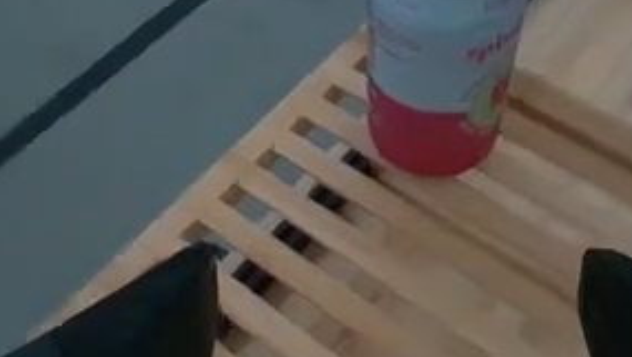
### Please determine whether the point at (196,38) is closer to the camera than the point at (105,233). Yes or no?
no

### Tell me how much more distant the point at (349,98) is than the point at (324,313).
0.08 meters

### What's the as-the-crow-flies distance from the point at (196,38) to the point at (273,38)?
0.20 meters

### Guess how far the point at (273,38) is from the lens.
1.84 meters

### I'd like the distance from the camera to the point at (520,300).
0.32 meters

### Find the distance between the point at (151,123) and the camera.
1.70 meters

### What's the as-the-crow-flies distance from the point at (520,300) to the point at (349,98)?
0.15 meters

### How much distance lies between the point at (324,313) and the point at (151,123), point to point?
1.45 meters

